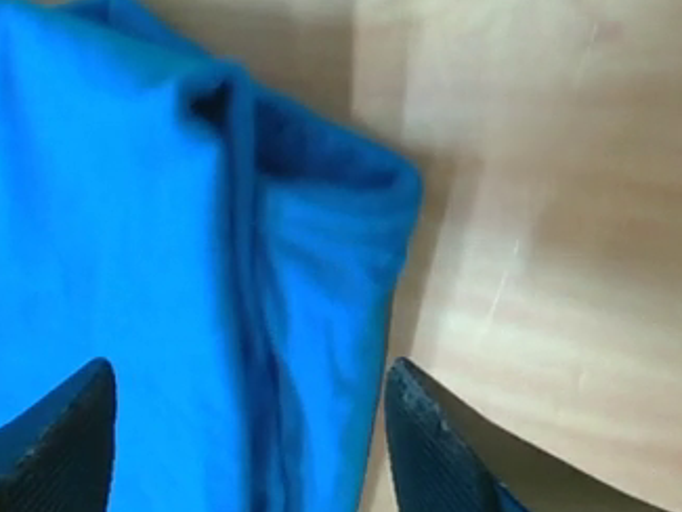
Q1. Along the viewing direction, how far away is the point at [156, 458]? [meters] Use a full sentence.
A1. The point at [156, 458] is at a depth of 0.206 m.

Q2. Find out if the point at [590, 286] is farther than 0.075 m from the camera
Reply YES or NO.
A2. YES.

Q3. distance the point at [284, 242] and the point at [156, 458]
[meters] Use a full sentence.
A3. The actual distance between the point at [284, 242] and the point at [156, 458] is close to 0.076 m.

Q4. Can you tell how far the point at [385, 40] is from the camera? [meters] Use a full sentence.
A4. In this image, the depth of the point at [385, 40] is roughly 0.166 m.

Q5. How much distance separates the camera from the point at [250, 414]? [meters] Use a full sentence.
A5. Relative to the camera, the point at [250, 414] sits at a depth of 0.188 m.

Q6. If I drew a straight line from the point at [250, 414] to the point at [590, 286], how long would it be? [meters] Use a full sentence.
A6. The distance from the point at [250, 414] to the point at [590, 286] is 0.080 m.

